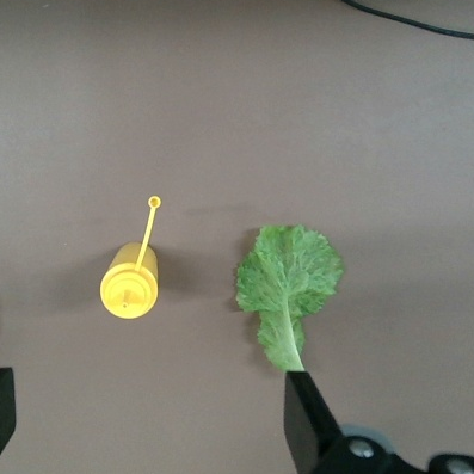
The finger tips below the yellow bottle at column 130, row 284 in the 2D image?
Yes.
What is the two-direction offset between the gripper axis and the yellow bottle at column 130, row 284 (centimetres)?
Shift 3.1 cm left and 2.2 cm down.
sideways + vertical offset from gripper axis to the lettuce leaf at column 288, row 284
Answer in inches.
It's 5.1 in right and 2.3 in down in the gripper's frame.
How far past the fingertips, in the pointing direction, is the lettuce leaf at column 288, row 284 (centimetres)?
Close to 34.1 cm.
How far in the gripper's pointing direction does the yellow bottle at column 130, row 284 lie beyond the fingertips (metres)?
0.208 m or so.
